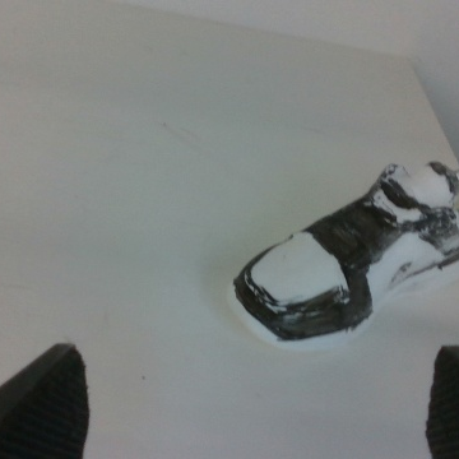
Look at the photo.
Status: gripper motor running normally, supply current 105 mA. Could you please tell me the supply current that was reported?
The reported supply current is 105 mA.

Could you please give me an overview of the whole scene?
A black and white item resembling a shoe lies on a plain, pale surface, partly cut off by the right edge of the photo. Dark gripper fingers show at the lower left and lower right corners, and the rest of the surface is mostly empty.

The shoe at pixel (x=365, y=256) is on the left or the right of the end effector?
Right, judging by the image.

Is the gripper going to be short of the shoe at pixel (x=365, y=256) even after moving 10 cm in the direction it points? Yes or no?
yes

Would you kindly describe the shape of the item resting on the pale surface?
It is elongated with a rounded front end, much like a shoe.

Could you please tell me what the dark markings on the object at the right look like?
Uneven, streaky dark paint-like patches

